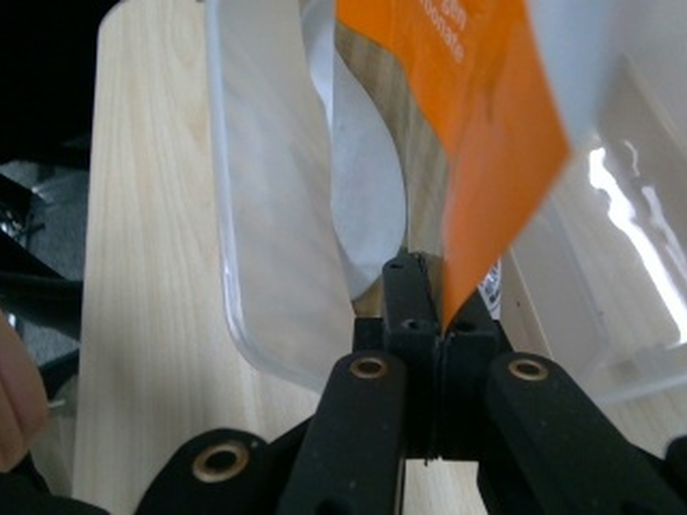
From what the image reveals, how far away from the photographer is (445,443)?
3.03 inches

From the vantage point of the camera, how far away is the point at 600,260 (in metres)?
0.161

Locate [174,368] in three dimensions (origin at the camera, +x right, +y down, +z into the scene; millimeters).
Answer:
(-70, 46, 200)

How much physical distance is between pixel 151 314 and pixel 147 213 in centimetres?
5.5

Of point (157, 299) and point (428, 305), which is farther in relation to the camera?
point (157, 299)

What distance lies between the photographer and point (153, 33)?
29.9cm

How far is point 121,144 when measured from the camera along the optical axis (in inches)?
10.50

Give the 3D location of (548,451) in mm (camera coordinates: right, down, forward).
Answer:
(23, 22, 52)

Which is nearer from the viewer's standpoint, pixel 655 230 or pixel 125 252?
pixel 655 230

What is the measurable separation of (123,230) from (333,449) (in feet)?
0.715

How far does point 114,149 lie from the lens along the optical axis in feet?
0.875

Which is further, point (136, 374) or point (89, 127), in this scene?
point (89, 127)

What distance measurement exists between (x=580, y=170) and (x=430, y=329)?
5.29 inches

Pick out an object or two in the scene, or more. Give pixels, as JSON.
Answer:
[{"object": "clear plastic tub", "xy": [675, 267]}]

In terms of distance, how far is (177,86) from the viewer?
272mm

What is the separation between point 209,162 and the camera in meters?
0.241

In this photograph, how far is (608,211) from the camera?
16.7 centimetres

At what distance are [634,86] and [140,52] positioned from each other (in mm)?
274
